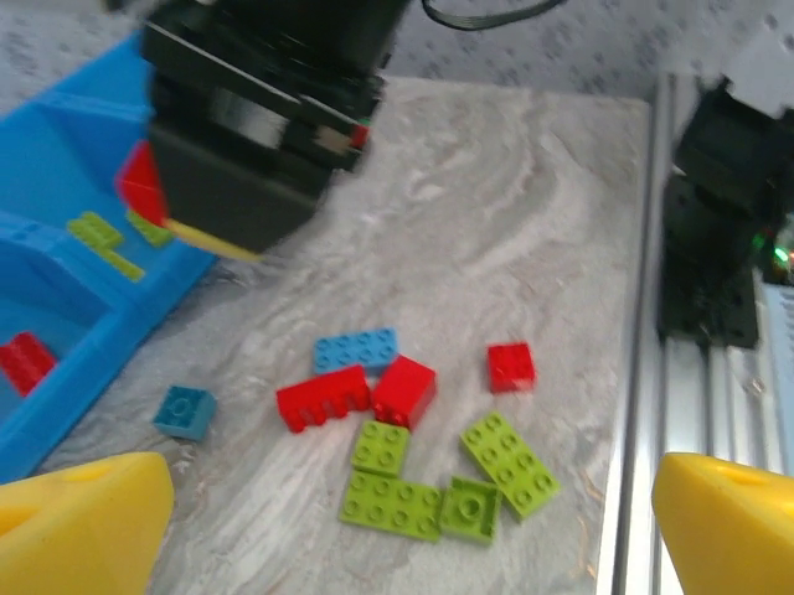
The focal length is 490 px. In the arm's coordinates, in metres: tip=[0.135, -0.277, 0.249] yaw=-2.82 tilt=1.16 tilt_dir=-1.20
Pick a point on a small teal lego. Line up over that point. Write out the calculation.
Small teal lego: at (184, 413)
Spot straight below the gripper: below the image
Error right in the image ≈ -0.182 m
Error up in the image ≈ 0.128 m
Image right, in the arm's axes = (cos(yaw), sin(yaw)) = (cos(-2.82), sin(-2.82)) = (-0.949, -0.316)
Image up, in the arm's axes = (-sin(yaw), cos(yaw)) = (0.316, -0.949)
Move = error right * image right + error up * image up = -0.182 * (-0.949, -0.316) + 0.128 * (0.316, -0.949) = (0.213, -0.064) m
Target = tip + move = (0.135, -0.277) + (0.213, -0.064) = (0.348, -0.341) m
Length of the move = sqrt(0.213^2 + (-0.064)^2) = 0.222 m
Lined up to begin with (within 0.02 m)? 0.222 >= 0.02, so no
